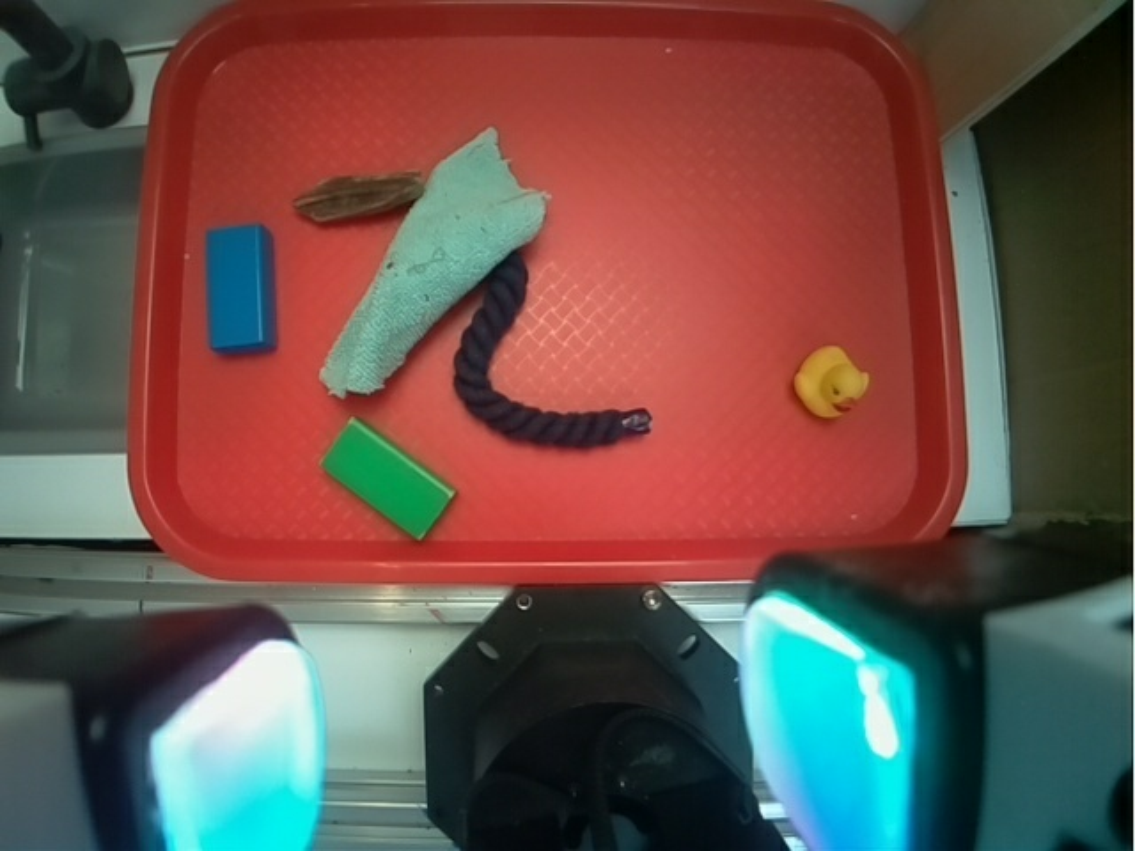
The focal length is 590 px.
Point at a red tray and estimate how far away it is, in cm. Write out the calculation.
Location: (710, 107)
Opposite edges: (137, 292), (953, 292)
Apparent size = 953 − 137 = 816 px
Real size ≈ 41.7 cm
Depth = focal length × real size ÷ apparent size = 590 × 41.7 ÷ 816 = 30.2 cm
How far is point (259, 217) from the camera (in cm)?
30.1
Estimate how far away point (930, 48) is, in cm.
29.5
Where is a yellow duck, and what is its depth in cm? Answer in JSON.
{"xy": [829, 380], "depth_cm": 29.2}
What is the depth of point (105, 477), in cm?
30.0
